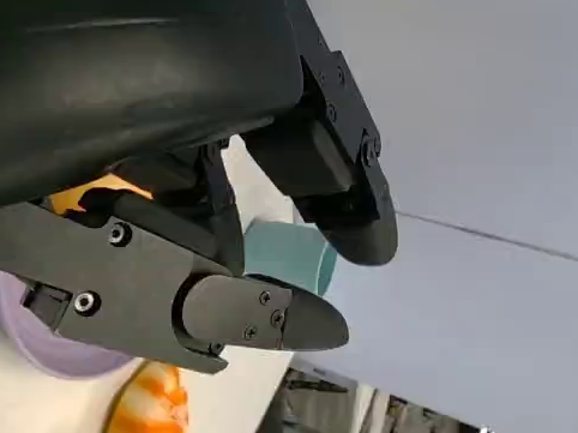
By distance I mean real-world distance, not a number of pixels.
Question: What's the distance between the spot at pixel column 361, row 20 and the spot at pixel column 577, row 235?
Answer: 30.7 centimetres

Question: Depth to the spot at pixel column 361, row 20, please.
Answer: 45.7 centimetres

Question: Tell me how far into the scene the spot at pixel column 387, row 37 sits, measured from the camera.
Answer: 45.4 centimetres

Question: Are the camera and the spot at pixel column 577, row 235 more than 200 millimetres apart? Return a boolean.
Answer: True

